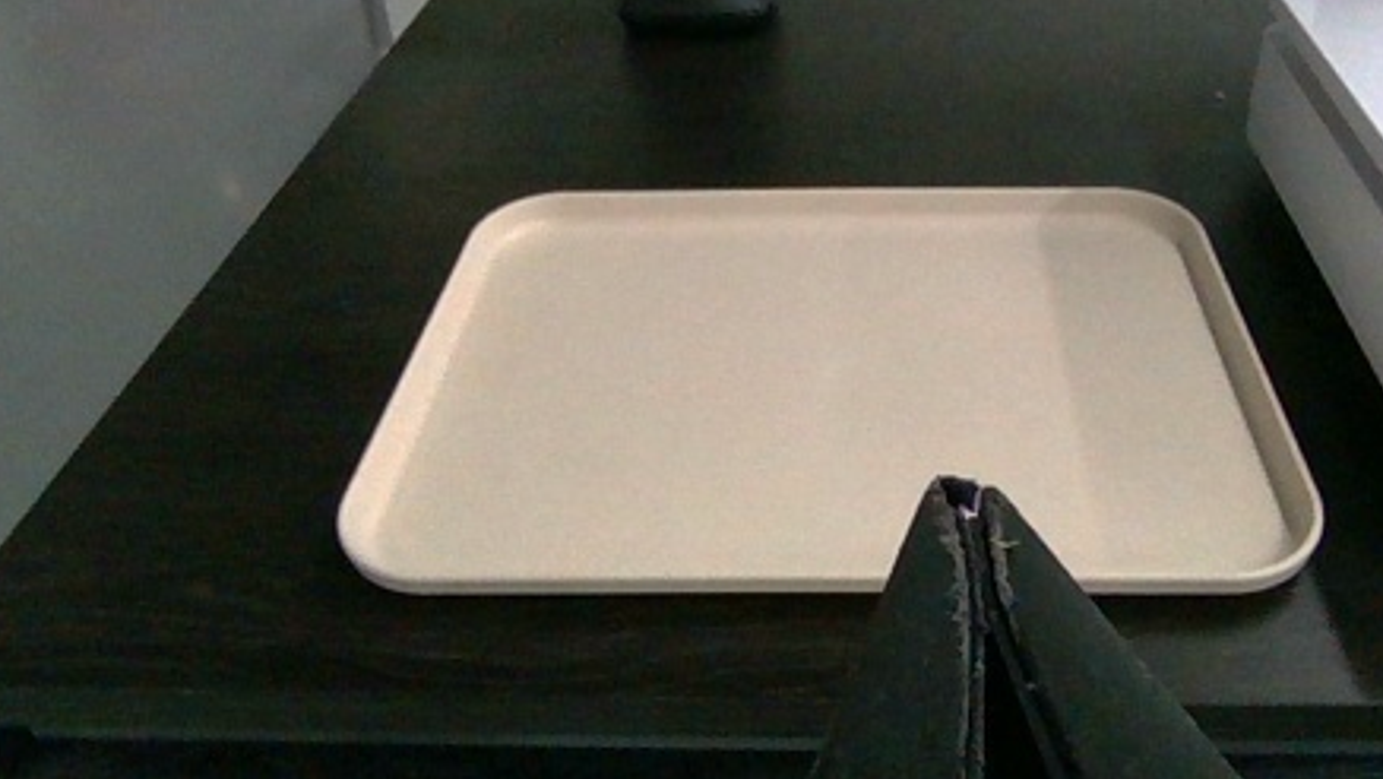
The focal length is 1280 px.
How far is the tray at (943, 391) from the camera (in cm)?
44.0
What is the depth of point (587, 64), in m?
0.69
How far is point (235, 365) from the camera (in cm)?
47.6
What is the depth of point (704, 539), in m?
0.40
